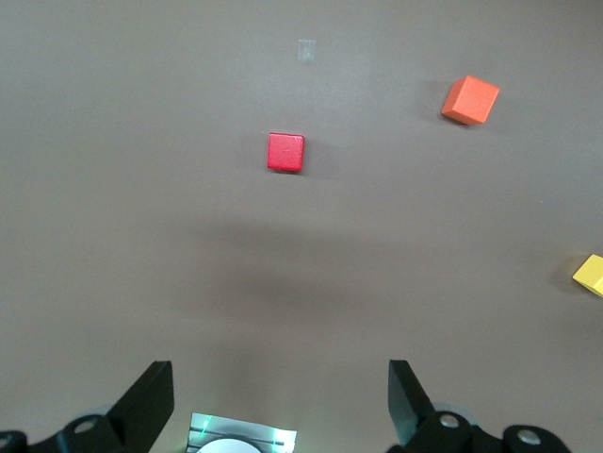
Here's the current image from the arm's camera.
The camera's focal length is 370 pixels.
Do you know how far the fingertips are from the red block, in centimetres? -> 39.1 centimeters
